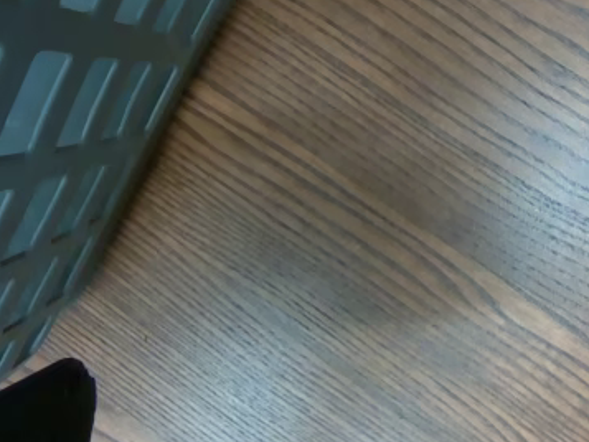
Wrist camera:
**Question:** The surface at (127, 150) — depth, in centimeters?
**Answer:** Roughly 19.7 centimeters from the viewpoint.

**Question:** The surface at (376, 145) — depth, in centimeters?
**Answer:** Roughly 22.8 centimeters from the viewpoint.

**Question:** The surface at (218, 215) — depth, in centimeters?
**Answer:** Roughly 25.2 centimeters from the viewpoint.

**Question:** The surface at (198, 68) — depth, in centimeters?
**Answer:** Roughly 24.3 centimeters from the viewpoint.

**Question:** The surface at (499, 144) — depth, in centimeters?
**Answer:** Roughly 21.5 centimeters from the viewpoint.

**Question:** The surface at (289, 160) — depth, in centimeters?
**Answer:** Roughly 23.9 centimeters from the viewpoint.

